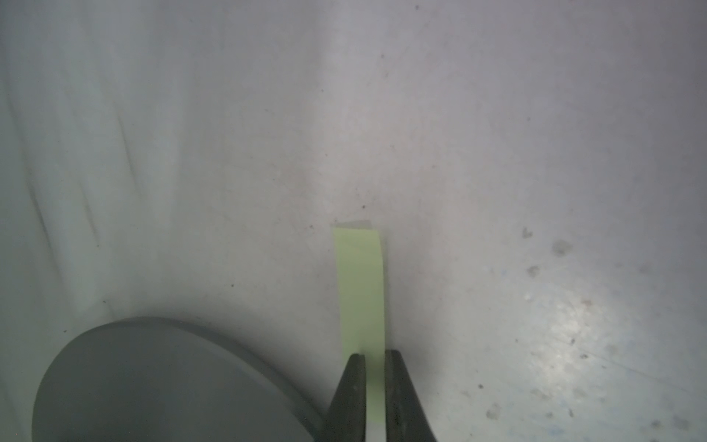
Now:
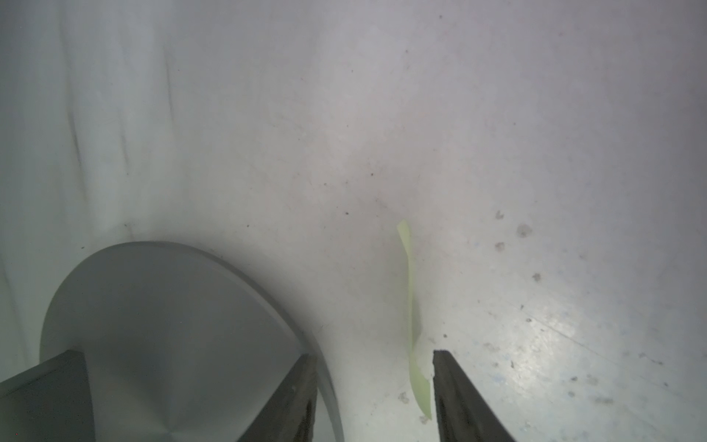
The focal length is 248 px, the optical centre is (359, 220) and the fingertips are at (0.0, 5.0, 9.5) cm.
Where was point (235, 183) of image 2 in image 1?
[212, 240]
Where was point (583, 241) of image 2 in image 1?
[638, 251]
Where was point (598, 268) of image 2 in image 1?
[664, 282]
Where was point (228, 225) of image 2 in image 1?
[211, 288]
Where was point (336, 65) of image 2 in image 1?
[303, 87]
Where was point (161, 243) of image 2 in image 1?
[139, 321]
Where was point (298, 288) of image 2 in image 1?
[298, 348]
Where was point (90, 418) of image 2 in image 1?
out of view
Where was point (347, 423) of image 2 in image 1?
out of view
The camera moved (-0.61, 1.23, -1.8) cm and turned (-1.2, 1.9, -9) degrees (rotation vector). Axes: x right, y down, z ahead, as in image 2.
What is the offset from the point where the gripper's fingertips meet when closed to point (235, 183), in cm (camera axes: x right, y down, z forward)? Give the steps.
In image 1: (212, 240)
Lens distortion: small
Corrected for the turn = (212, 240) rotated by (1.2, -1.9, 9) degrees = (200, 211)
Shift in x = 200 - 235 = -35 px
Pixels from centre = 200 - 359 = -159 px
Depth = (focal length * move right - pixels from centre * move ahead) / shift = (248 * (-0.61) - (-159) * (-1.8)) / (-35) = (-151.28 - 286.2) / (-35) = -437.48 / (-35) = 12.5 cm
Right of the camera ≈ -6.3 cm
Down from the camera ≈ -1.7 cm
From the fingertips = (right, down, depth) - fingertips = (-6.3, -1.7, 12.5) - (0.0, 5.0, 9.5) = (-6.3, -6.7, 3.0) cm
Between the fingers? no
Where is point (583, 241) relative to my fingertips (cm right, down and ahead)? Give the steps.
In image 1: (638, 251)
Lens distortion: small
Corrected for the turn = (638, 251) rotated by (1.2, -1.9, 9) degrees = (612, 286)
Shift in y = 286 - 241 = 45 px
Pixels from centre = 286 - 220 = 66 px
Depth = (focal length * move down - pixels from centre * move ahead) / shift = (248 * 1.23 - 66 * (-1.8)) / 45 = (305.04 - (-118.8)) / 45 = 423.84 / 45 = 9.4 cm
Right of the camera = (x - centre x) * depth / focal length = (583 - 359) * 9.4 / 248 = 8.5 cm
Down from the camera = (y - centre y) * depth / focal length = (241 - 220) * 9.4 / 248 = 0.8 cm
From the fingertips = (right, down, depth) - fingertips = (8.5, 0.8, 9.4) - (0.0, 5.0, 9.5) = (8.5, -4.2, -0.1) cm
Between the fingers? no
